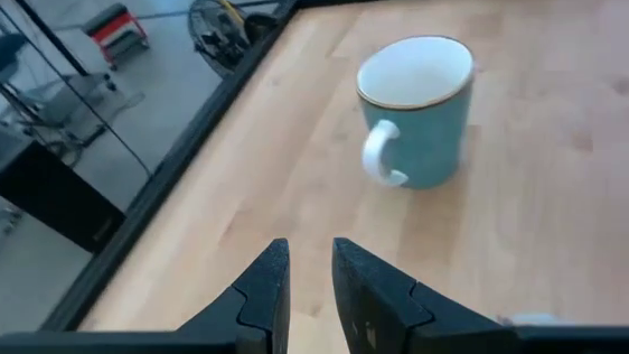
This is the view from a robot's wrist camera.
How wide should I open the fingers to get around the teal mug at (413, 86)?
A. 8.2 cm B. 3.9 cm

A

